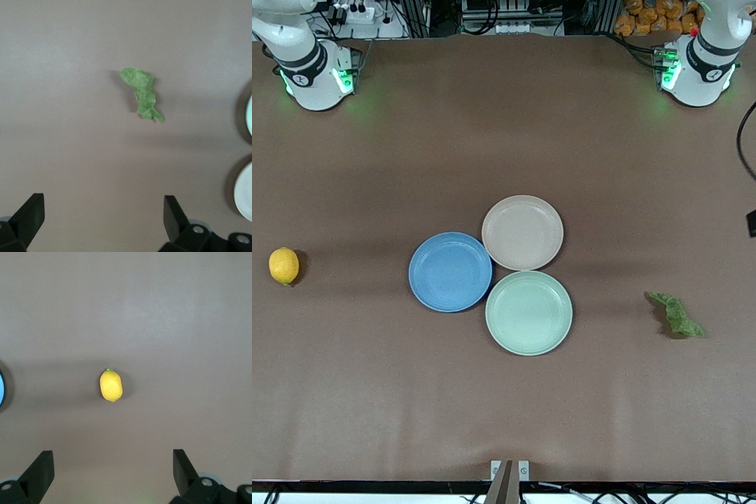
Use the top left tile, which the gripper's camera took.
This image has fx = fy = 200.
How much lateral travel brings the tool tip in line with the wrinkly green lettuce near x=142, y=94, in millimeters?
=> Approximately 63 millimeters to the right.
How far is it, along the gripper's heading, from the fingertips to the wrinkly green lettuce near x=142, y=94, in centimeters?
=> 26.4 centimeters forward.
